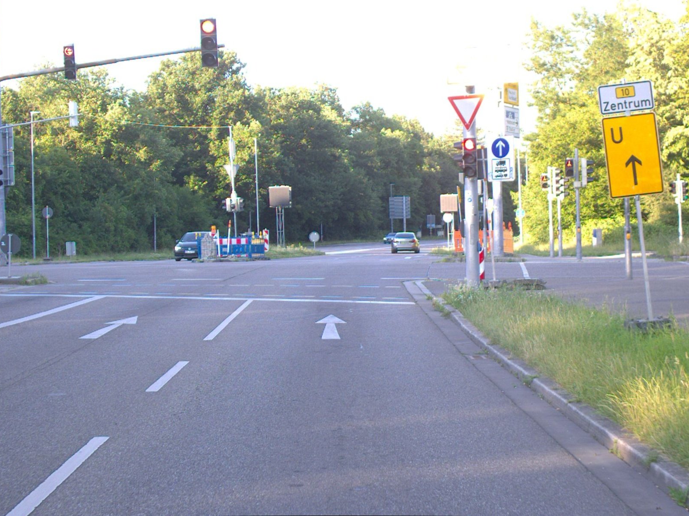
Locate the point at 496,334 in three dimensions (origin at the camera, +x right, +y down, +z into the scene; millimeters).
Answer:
(1977, 990, 19175)

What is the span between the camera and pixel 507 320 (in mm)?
19493

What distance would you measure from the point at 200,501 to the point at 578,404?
4.66 meters

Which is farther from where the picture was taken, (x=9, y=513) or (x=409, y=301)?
(x=409, y=301)

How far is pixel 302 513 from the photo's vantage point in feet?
25.5

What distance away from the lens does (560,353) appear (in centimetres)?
1403

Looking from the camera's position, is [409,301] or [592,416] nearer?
[592,416]

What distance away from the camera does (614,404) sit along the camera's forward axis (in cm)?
1103

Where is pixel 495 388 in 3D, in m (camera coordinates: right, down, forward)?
(1.41, 1.21, 13.80)

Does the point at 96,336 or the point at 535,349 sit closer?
the point at 535,349

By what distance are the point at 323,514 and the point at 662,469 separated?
2.28 metres

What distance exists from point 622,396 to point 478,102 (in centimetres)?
1974

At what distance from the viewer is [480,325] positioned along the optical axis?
21.3 meters

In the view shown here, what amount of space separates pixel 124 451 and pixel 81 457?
0.32m

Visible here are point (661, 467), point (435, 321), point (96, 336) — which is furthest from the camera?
point (435, 321)

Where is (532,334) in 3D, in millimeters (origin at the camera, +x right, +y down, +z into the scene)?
(2101, 850, 16502)

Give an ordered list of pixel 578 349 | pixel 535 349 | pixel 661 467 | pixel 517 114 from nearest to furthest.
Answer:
pixel 661 467, pixel 578 349, pixel 535 349, pixel 517 114

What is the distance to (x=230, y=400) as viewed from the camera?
13.0 metres

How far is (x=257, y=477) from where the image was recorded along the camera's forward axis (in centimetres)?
891

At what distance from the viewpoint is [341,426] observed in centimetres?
1111

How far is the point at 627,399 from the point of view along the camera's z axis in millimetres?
10575

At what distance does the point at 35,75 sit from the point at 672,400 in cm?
2898

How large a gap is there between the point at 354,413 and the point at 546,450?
2.25m
